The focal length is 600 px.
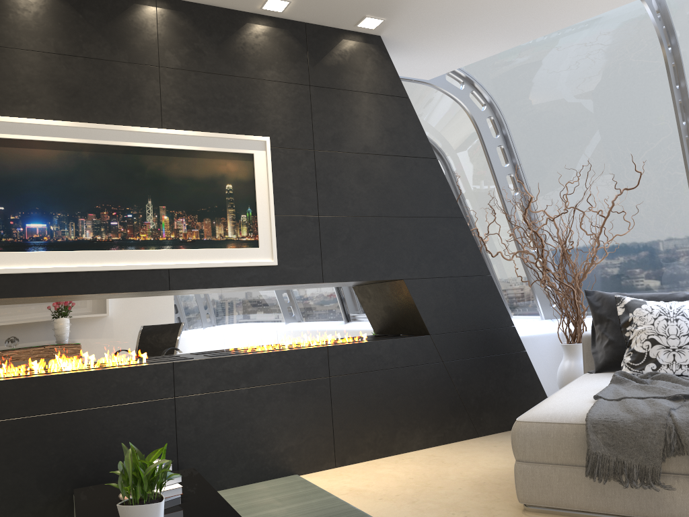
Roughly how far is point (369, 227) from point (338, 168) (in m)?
0.44

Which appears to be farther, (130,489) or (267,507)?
(267,507)

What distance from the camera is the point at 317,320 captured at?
4.19 m

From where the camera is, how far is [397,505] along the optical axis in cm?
295

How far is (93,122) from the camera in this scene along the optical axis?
327 centimetres

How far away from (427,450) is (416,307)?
0.96 metres

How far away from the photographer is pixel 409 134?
4276mm

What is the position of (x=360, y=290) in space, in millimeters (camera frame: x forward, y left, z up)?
(4379, -116, -235)

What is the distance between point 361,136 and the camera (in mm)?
4083

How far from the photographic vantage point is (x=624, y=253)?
554 cm

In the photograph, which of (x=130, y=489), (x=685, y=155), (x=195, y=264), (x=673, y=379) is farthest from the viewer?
(x=685, y=155)

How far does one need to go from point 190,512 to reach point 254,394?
109 cm

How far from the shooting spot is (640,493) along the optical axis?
248cm

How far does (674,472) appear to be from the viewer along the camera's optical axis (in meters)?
2.43

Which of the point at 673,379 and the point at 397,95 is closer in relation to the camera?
the point at 673,379

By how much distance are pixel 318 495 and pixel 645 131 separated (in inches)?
162

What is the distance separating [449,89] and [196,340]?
3.45 meters

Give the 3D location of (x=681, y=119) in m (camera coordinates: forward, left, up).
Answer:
(4.79, -2.71, 1.12)

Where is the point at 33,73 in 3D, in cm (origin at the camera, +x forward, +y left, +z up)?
(316, 165, 98)

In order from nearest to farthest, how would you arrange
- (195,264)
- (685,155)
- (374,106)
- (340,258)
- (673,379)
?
(673,379), (195,264), (340,258), (374,106), (685,155)

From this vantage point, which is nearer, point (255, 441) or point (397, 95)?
point (255, 441)

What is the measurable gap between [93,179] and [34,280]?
61cm

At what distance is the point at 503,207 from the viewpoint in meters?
5.71
